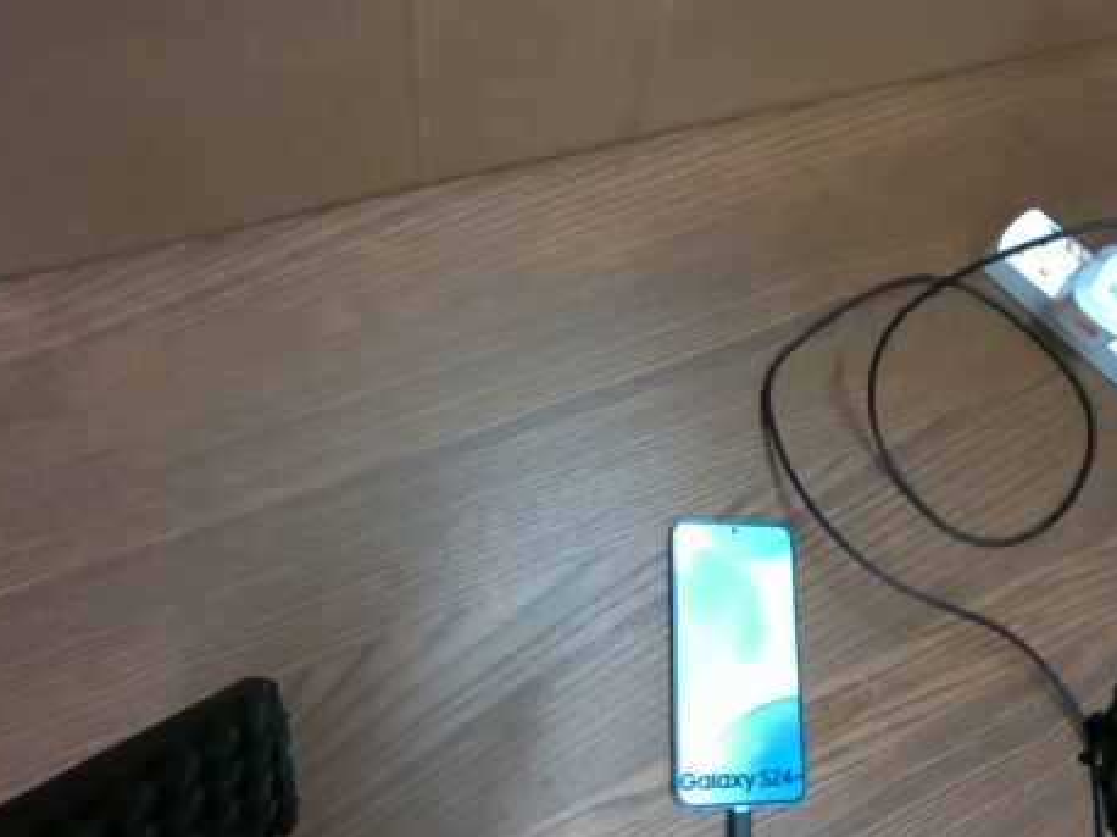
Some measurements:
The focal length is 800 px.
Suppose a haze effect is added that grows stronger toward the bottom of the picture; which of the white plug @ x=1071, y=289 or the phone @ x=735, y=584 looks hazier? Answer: the phone
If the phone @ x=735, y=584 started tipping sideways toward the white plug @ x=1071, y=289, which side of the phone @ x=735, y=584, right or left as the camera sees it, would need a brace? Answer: right
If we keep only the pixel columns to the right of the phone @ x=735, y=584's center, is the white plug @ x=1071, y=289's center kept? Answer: yes
